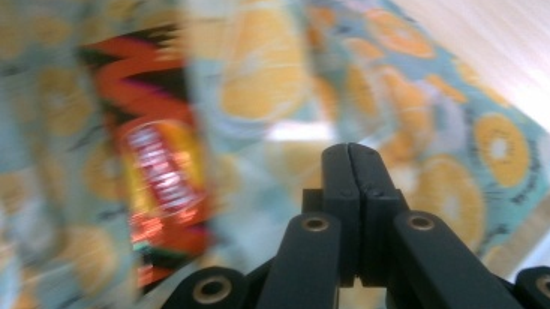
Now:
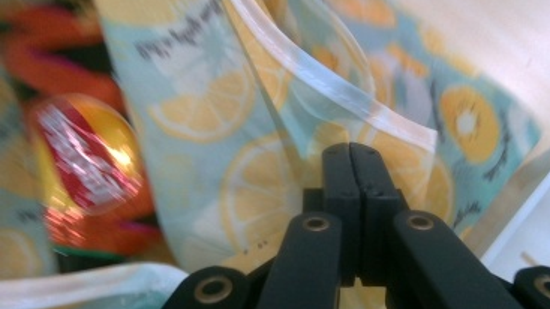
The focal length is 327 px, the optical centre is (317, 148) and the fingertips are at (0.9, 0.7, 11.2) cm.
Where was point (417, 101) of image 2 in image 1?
[454, 126]
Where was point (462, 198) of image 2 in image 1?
[491, 220]
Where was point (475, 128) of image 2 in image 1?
[507, 154]
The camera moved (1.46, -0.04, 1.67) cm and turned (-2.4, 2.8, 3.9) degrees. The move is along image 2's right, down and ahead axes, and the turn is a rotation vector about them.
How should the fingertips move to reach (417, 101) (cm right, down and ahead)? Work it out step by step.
Match in image 1: (454, 126)
Lens distortion: small
With the camera's turn undone = (454, 126) rotated by (2.4, -2.8, -3.9) degrees = (434, 104)
Disparity in x = 434 - 417 = 17 px
Pixels from centre = 434 - 317 = 117 px
Depth = (focal length * move right - pixels from centre * move ahead) / disparity = (327 * 1.46 - 117 * 1.67) / 17 = (477.42 - 195.39) / 17 = 282.03 / 17 = 16.6 cm
Right of the camera = (x - centre x) * depth / focal length = (417 - 317) * 16.6 / 327 = 5.1 cm
Down from the camera = (y - centre y) * depth / focal length = (101 - 148) * 16.6 / 327 = -2.4 cm
From the fingertips = (right, down, depth) - fingertips = (5.1, -2.4, 16.6) - (0.9, 0.7, 11.2) = (4.2, -3.1, 5.4) cm
Would the fingertips close on that exact spot? no
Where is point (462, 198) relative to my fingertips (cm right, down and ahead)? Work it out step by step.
Match in image 1: (491, 220)
Lens distortion: small
With the camera's turn undone = (491, 220) rotated by (2.4, -2.8, -3.9) degrees = (474, 193)
Disparity in x = 474 - 462 = 12 px
Pixels from centre = 474 - 317 = 157 px
Depth = (focal length * move right - pixels from centre * move ahead) / disparity = (327 * 1.46 - 157 * 1.67) / 12 = (477.42 - 262.19) / 12 = 215.23 / 12 = 17.9 cm
Right of the camera = (x - centre x) * depth / focal length = (462 - 317) * 17.9 / 327 = 7.9 cm
Down from the camera = (y - centre y) * depth / focal length = (198 - 148) * 17.9 / 327 = 2.7 cm
From the fingertips = (right, down, depth) - fingertips = (7.9, 2.7, 17.9) - (0.9, 0.7, 11.2) = (7.0, 2.0, 6.7) cm
Would the fingertips close on that exact spot? no
